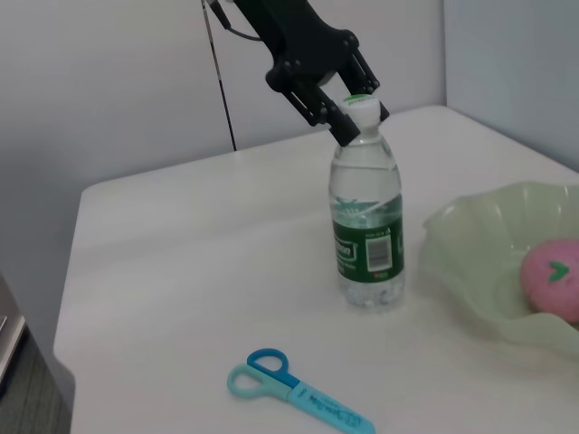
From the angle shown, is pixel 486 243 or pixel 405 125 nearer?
pixel 486 243

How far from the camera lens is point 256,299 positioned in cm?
52.1

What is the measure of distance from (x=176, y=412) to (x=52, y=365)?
63.7 cm

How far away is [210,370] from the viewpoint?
0.447 meters

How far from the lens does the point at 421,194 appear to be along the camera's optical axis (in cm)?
65.8

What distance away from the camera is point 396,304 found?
485mm

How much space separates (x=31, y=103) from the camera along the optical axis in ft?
2.501

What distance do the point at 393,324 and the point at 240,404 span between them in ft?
0.473

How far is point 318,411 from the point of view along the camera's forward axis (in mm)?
387

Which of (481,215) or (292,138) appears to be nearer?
(481,215)

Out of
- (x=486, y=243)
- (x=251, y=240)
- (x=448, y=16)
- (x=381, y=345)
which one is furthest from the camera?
(x=448, y=16)

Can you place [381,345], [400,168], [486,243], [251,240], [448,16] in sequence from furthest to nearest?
[448,16]
[400,168]
[251,240]
[486,243]
[381,345]

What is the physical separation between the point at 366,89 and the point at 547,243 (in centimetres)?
18.9

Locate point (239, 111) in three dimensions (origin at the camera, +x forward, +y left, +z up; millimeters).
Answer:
(862, 88, 168)

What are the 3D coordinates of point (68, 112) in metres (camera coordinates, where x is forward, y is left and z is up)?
(0.782, 0.321, 0.150)

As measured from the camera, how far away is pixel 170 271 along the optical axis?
1.923ft

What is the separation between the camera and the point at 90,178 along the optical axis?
2.739 ft

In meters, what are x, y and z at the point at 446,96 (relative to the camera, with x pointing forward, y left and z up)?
(0.923, -0.253, 0.204)

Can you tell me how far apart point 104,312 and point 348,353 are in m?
0.250

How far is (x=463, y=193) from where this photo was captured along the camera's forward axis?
648 millimetres

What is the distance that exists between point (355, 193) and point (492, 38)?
44.5 centimetres

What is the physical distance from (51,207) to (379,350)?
60.3 cm

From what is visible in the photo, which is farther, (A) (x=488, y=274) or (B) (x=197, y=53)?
(B) (x=197, y=53)
